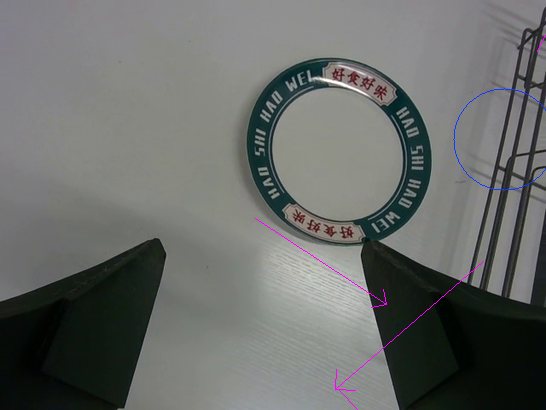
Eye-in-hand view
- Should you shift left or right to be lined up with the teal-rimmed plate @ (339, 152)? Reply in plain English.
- That's right.
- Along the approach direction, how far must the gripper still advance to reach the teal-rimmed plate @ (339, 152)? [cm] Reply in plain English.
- 16.3 cm.
